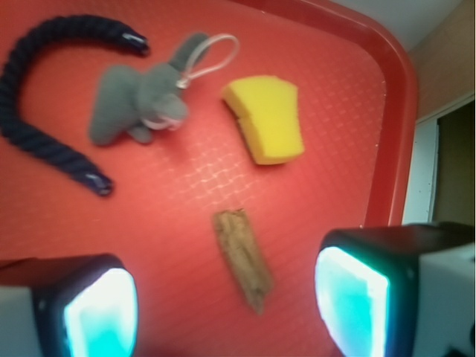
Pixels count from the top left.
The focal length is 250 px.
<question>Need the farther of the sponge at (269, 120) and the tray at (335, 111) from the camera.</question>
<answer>the tray</answer>
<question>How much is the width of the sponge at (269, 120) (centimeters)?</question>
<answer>3.8 cm</answer>
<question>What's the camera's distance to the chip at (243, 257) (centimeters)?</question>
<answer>14.1 cm</answer>
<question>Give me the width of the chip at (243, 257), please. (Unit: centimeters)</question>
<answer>2.1 cm</answer>
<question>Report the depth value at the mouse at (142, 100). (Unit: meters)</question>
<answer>0.130 m</answer>
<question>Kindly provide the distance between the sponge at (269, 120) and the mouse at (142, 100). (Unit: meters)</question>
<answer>0.073 m</answer>
